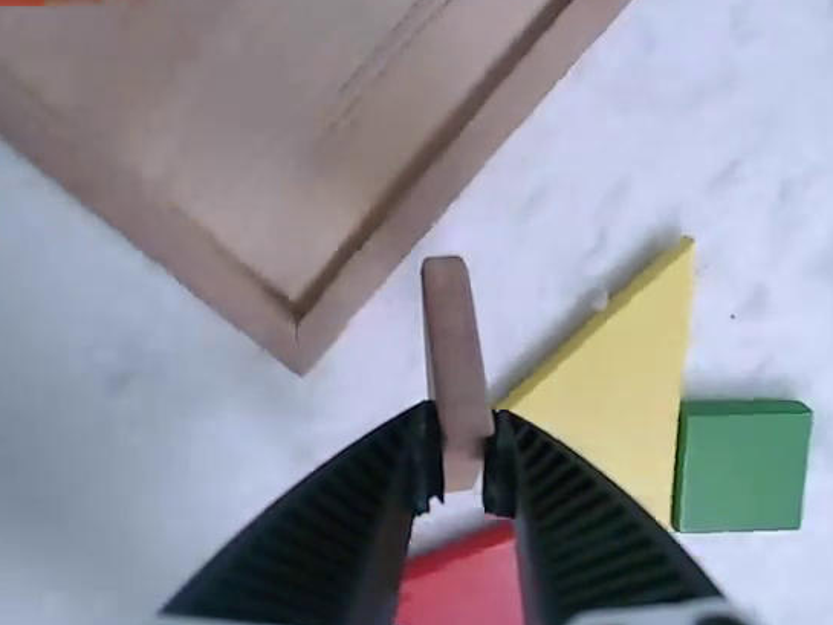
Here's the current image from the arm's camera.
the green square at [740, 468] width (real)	3.3 centimeters
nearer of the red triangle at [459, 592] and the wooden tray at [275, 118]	the wooden tray
